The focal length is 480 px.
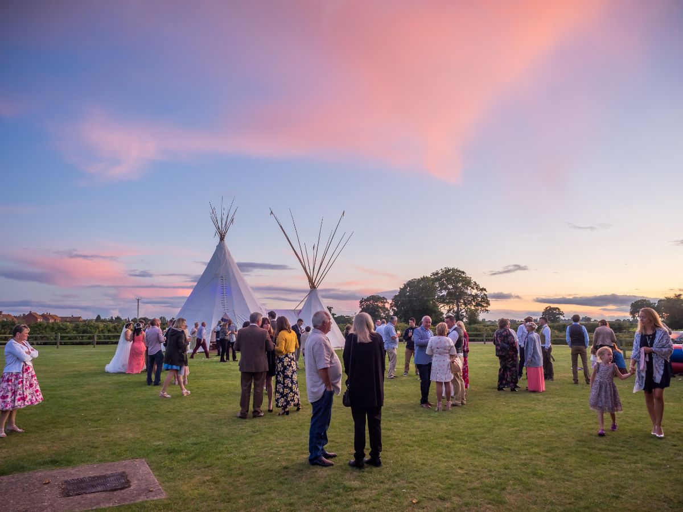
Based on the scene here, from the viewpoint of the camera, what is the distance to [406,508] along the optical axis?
4.63 m

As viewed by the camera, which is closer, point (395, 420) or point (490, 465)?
point (490, 465)

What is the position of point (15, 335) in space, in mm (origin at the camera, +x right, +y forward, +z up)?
(-5159, 7570, -1264)

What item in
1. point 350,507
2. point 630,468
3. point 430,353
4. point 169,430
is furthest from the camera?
point 430,353

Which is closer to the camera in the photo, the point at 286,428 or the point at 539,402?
the point at 286,428

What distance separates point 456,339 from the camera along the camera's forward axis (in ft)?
35.3

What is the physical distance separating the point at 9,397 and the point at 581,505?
795 cm

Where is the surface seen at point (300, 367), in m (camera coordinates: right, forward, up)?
(-1.52, 17.59, -4.11)

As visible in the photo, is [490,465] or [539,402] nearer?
[490,465]

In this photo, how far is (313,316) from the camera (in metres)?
5.63

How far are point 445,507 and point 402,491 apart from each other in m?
0.54

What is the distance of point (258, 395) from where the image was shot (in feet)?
29.0

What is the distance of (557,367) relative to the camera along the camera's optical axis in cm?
1716

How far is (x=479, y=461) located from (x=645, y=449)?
8.11 ft

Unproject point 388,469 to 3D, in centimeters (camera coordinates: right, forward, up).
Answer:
(56, 576, -256)

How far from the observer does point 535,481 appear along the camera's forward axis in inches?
211

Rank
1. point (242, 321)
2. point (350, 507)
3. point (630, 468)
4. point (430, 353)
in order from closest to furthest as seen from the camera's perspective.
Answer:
point (350, 507), point (630, 468), point (430, 353), point (242, 321)

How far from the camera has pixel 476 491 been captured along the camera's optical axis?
506 centimetres

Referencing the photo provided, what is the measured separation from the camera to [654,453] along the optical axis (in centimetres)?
640

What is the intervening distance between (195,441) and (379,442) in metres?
2.98

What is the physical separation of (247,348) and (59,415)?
387 cm

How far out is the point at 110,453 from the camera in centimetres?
656

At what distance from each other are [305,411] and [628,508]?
5818 millimetres
